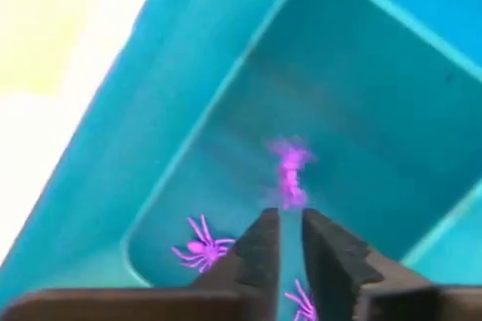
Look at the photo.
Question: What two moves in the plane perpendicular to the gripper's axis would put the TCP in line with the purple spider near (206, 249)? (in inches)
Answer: left: 1.5, down: 1.5

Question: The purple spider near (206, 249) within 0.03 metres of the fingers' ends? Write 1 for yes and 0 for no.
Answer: 0

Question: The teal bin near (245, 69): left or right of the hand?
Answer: left

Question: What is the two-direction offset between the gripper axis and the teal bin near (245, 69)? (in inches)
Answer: left: 0.7, up: 1.9

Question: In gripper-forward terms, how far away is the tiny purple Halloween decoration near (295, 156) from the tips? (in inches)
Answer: 1.4

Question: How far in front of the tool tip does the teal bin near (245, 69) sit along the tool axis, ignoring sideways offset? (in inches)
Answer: 1.8

